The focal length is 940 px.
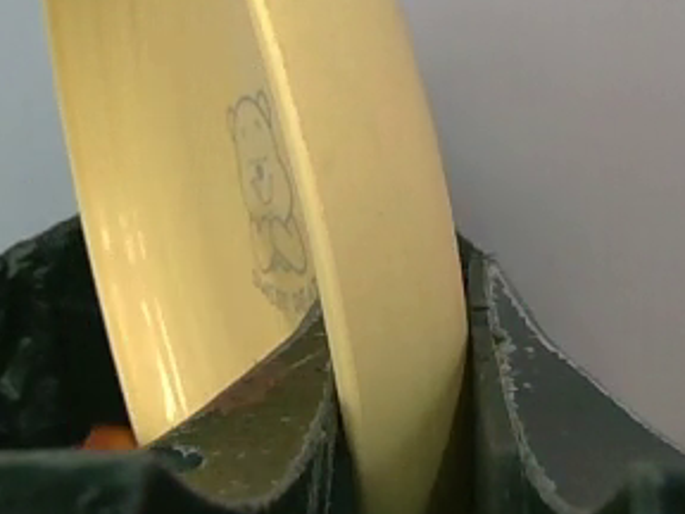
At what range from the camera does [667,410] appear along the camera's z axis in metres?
0.423

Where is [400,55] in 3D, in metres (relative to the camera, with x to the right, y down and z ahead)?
(0.006, -0.022, 0.102)

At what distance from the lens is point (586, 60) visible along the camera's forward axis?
1.044 feet

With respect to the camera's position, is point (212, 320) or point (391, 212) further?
point (212, 320)

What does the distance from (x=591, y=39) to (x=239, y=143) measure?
0.503 feet

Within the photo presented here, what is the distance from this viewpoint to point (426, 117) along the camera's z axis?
0.105m

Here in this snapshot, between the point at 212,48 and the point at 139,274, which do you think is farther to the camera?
the point at 139,274

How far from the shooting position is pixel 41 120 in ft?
1.257

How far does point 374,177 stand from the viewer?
9.6cm

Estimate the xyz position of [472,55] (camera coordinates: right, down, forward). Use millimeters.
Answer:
(46, -72, 326)

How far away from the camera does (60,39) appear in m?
0.247

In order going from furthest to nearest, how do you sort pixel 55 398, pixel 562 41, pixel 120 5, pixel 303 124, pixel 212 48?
pixel 55 398
pixel 562 41
pixel 120 5
pixel 212 48
pixel 303 124

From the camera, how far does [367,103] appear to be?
0.096 meters

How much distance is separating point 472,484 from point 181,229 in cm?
16.0

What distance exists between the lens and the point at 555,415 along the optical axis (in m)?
0.087

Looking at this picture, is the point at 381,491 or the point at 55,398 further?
the point at 55,398

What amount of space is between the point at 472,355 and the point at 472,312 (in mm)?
12

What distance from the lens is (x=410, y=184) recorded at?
0.326 ft

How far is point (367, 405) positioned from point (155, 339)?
17.5 cm

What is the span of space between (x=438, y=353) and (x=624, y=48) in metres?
0.242

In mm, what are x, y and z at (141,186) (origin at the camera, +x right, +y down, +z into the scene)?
(-54, -20, 260)

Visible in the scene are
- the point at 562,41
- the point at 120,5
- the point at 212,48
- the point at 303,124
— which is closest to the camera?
the point at 303,124

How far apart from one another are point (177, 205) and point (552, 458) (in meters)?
0.189
